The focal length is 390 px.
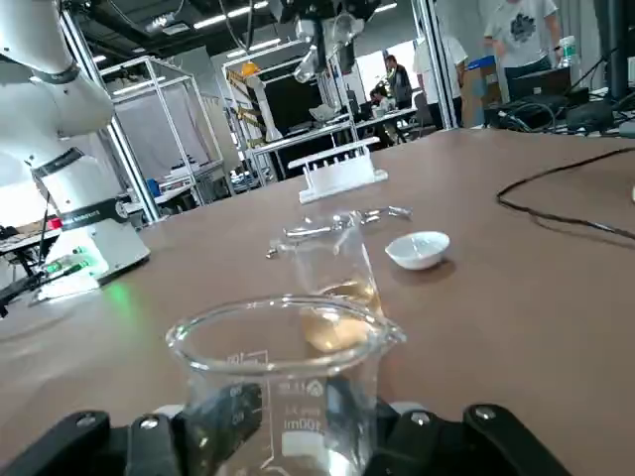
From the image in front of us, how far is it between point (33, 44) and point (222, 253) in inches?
19.13

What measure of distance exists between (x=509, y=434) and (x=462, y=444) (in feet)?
0.044

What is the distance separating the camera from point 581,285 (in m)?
0.307

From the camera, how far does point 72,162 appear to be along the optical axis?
0.727 metres

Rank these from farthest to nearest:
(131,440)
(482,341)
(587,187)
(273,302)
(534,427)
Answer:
(587,187)
(482,341)
(534,427)
(273,302)
(131,440)

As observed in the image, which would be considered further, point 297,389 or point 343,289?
point 343,289

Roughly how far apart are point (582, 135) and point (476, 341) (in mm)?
727

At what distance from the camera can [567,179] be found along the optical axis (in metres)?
0.542

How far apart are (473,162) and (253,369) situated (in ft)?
2.665

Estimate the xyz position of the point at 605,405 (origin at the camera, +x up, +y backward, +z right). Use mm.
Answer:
(-88, -203, 153)

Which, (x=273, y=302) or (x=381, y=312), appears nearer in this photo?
(x=273, y=302)

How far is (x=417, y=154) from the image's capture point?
1.103 meters

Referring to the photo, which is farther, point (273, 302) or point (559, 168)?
point (559, 168)

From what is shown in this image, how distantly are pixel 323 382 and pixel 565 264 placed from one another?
0.317 m

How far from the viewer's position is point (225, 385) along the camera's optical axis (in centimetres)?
11.5

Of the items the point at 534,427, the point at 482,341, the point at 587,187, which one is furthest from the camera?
the point at 587,187

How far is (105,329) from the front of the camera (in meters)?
0.522

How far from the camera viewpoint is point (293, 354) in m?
0.174

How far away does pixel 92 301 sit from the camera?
0.671 m

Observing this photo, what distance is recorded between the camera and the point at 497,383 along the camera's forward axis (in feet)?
0.781

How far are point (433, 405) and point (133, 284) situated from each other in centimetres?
62.5

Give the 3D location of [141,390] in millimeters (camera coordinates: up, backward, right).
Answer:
(-138, -351, -163)

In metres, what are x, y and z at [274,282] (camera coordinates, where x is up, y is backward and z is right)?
(-0.056, -0.510, -0.059)
